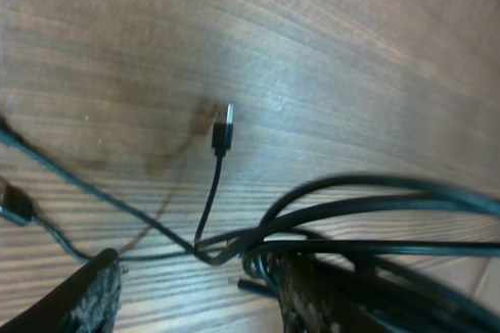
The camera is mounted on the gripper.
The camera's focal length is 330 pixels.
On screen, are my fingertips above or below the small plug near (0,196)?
Below.
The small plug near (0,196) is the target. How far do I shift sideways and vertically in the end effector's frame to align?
Left by 10.1 cm and down by 2.1 cm.
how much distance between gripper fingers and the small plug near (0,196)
12.3 cm.
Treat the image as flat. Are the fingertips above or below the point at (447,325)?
Above.
